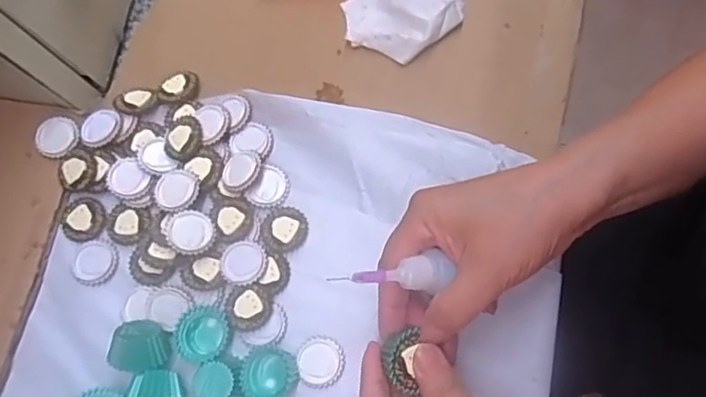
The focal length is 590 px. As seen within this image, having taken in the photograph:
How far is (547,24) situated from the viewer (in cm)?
39.6

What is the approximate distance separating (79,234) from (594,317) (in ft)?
1.387

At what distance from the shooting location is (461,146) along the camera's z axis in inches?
14.25

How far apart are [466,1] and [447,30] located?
0.030m

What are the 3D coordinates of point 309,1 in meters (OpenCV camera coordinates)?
(-0.030, -0.137, 0.424)

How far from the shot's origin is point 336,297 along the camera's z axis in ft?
1.162

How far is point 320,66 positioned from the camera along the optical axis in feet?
1.335

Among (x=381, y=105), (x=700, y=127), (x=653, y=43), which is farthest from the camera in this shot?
(x=653, y=43)

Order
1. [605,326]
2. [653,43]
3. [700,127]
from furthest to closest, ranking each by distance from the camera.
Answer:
[653,43] → [605,326] → [700,127]

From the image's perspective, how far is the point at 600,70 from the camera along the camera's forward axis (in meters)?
0.969

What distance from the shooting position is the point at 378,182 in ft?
1.200

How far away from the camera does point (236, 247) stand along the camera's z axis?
36.4 centimetres

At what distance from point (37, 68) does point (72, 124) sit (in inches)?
1.74

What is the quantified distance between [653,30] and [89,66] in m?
1.074

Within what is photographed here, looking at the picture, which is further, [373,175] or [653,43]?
[653,43]

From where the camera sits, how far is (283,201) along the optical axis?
374mm

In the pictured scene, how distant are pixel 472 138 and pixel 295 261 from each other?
0.133m

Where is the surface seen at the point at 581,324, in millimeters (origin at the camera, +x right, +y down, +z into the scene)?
(209, 115, 516)

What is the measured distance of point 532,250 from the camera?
0.273m

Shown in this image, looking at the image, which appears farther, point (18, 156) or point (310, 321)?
point (18, 156)

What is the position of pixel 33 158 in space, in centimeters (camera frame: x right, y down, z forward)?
(-20.9, -2.5, 40.7)

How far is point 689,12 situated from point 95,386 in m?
1.269
